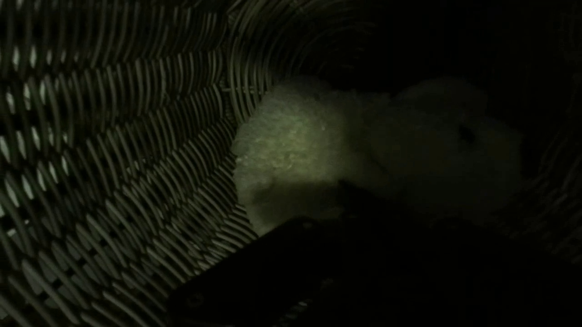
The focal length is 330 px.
<question>camera to the plush teddy bear at (x=291, y=140) distance pls
(in mm)</question>
<answer>153 mm or so.</answer>
<question>How far is the spot at pixel (x=190, y=305) from me, looking through this camera in mm?</question>
<answer>It's about 83 mm away.</answer>
<question>Which is closer to the camera if you compare the spot at pixel (x=375, y=191) and the spot at pixel (x=165, y=166)?</question>
<answer>The spot at pixel (x=375, y=191) is the nearer one.</answer>
<question>If I'm looking through this camera, how far away is the spot at pixel (x=268, y=130) in mm?</question>
<answer>The camera is 156 mm from the spot at pixel (x=268, y=130).</answer>
<question>From this vantage point, how far off is the spot at pixel (x=454, y=151) in mm?</question>
<answer>The camera is 139 mm from the spot at pixel (x=454, y=151).</answer>
<question>depth from camera for the spot at pixel (x=436, y=115)
(in mm)</question>
<answer>Somewhere near 145 mm.</answer>
<question>For the log: distance between the plush teddy bear at (x=291, y=140) and the spot at pixel (x=436, y=115) in mm?</question>
<answer>Just about 64 mm.</answer>
